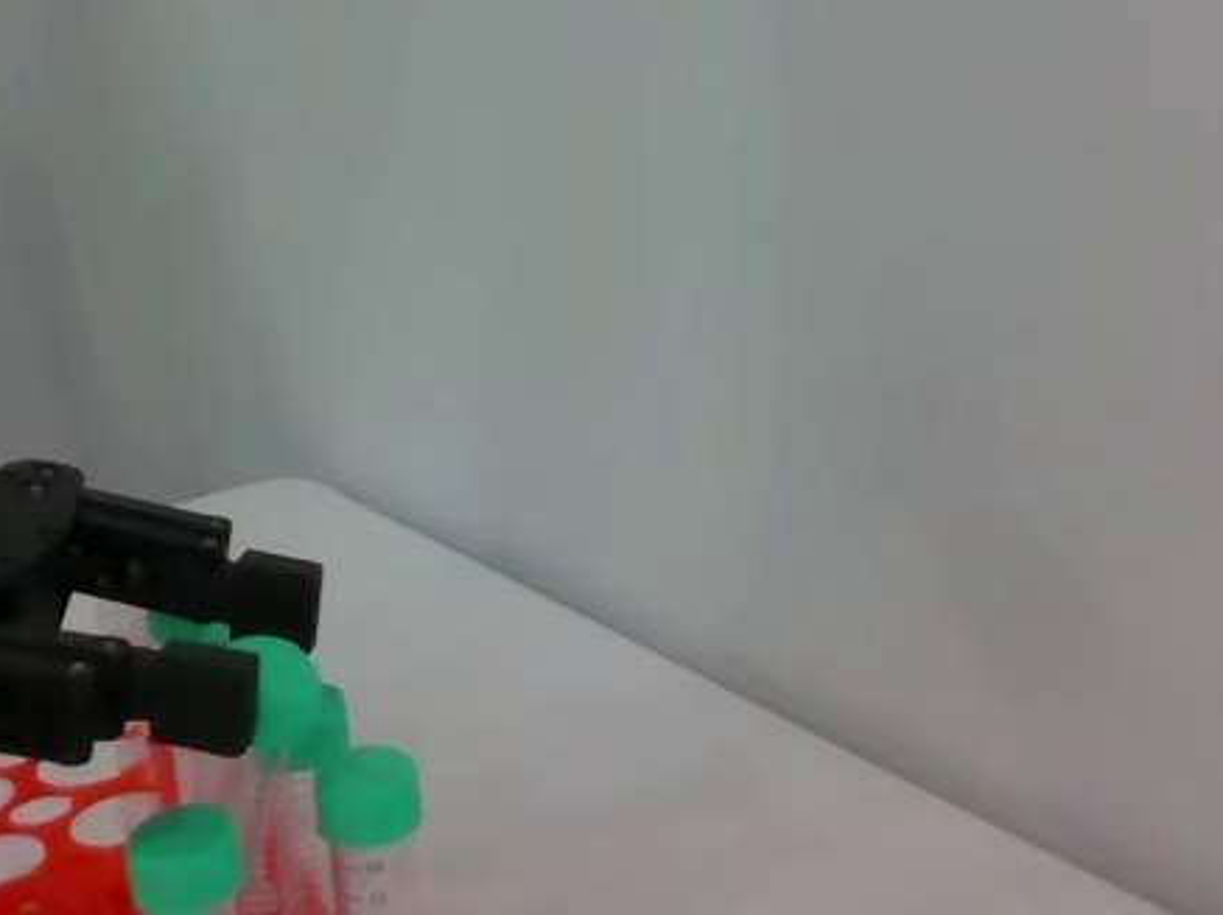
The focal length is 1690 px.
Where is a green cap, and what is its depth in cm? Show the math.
Position in the image: (368, 790)
Endpoints: (317, 798), (421, 798)
Size in pixels = 421 − 317 = 104 px
Real size ≈ 2.1 cm
Distance from the camera = focal length × real size / size in pixels = 1690 × 2.1 / 104 = 34.1 cm
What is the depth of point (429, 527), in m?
0.762
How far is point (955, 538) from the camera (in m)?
0.510
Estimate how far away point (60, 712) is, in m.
0.299
